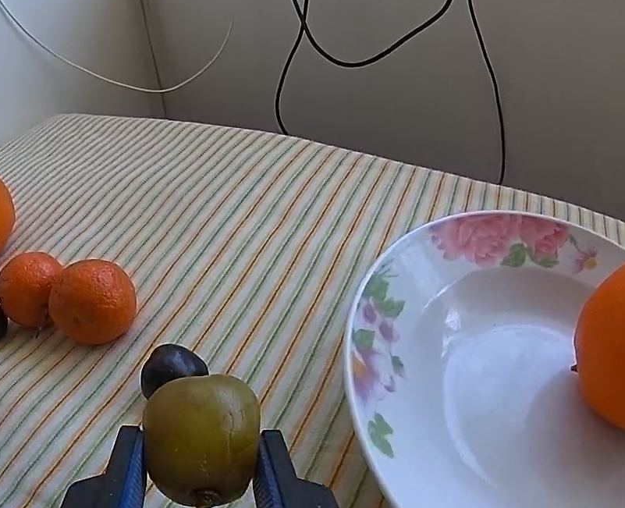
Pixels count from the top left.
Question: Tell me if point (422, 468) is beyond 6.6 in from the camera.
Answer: no

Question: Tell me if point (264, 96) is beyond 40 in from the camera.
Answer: no

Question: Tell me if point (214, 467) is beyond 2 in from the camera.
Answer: yes

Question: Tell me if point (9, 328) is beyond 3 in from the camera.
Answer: yes

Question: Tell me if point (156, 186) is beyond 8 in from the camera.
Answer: yes

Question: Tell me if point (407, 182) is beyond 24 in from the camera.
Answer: no

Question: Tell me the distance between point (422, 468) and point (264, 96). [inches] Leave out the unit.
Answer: 18.4

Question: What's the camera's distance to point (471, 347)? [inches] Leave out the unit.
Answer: 7.3

